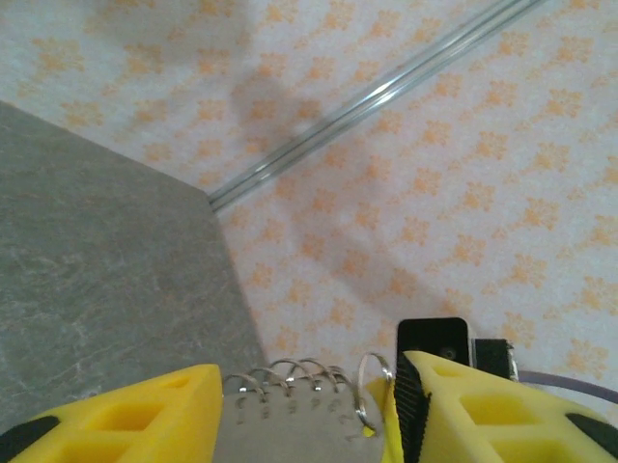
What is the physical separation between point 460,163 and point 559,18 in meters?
0.29

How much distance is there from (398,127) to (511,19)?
0.27m

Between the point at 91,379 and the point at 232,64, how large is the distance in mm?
454

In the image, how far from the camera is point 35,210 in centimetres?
43.0

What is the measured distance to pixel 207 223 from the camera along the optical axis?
76.5cm

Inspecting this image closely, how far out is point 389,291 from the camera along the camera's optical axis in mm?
674

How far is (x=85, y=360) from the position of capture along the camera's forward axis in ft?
1.29

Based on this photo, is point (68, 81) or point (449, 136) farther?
point (449, 136)

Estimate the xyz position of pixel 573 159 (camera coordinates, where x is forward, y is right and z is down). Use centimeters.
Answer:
(59.4, 42.5, -11.5)

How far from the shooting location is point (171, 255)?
1.998ft

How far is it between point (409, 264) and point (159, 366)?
0.43 metres

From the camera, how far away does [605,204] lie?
1.855 ft

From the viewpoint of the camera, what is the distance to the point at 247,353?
2.144 ft

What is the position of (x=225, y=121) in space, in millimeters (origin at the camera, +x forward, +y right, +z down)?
(664, -138, -195)

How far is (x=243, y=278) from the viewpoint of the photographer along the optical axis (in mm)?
804

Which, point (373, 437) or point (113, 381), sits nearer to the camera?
point (373, 437)

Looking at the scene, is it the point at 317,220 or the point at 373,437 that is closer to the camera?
the point at 373,437

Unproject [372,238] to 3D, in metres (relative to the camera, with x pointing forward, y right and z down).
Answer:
(0.705, 0.126, 0.012)

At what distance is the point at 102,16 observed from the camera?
0.43 meters

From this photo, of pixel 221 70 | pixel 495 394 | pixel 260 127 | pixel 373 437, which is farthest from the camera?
pixel 260 127

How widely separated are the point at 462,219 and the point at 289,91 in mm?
371

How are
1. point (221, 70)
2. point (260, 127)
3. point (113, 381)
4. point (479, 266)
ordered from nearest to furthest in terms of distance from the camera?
point (113, 381), point (221, 70), point (479, 266), point (260, 127)

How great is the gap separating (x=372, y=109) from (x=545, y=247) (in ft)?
1.28
